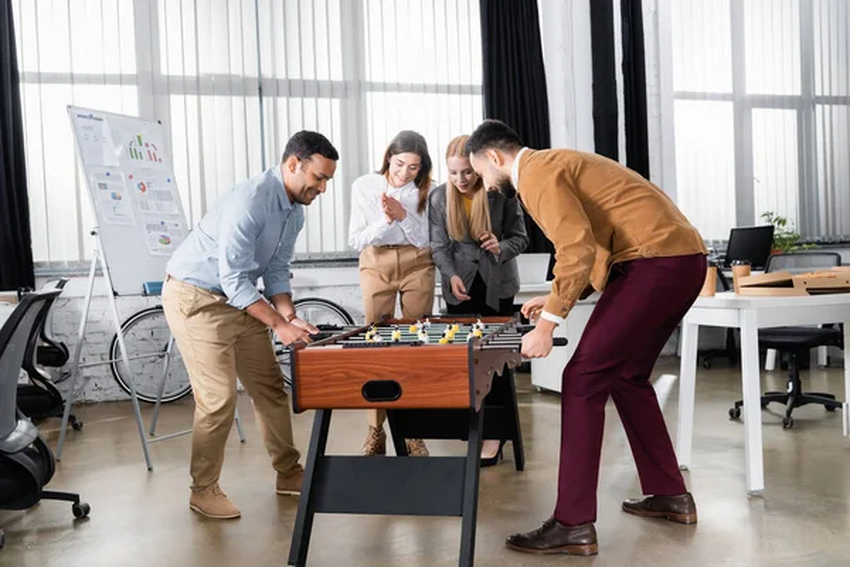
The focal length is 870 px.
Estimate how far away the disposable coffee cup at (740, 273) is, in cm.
376.0
